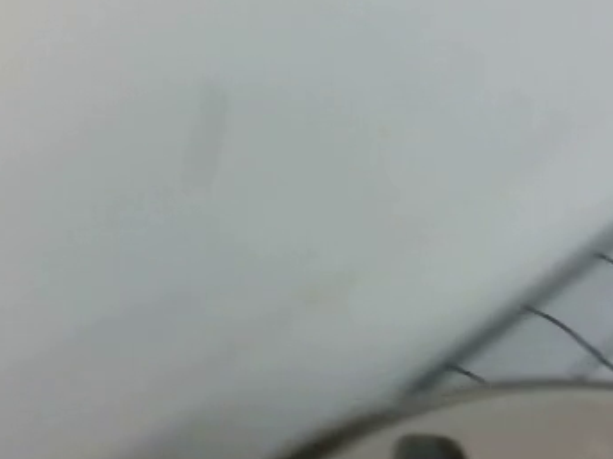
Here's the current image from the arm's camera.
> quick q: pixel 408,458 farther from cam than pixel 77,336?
no
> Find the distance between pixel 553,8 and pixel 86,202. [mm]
157
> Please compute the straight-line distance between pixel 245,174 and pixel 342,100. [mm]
32
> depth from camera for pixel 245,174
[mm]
262
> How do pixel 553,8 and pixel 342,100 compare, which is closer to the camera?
pixel 342,100
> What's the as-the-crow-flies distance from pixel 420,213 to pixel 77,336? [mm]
119
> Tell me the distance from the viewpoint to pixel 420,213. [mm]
328
